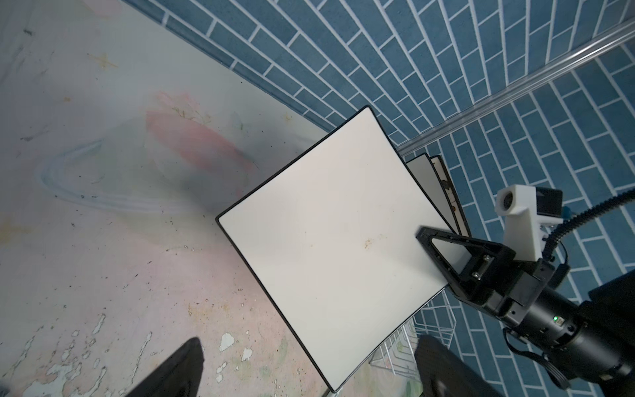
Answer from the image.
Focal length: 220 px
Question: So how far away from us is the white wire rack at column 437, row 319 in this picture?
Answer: The distance between the lens and the white wire rack at column 437, row 319 is 72cm.

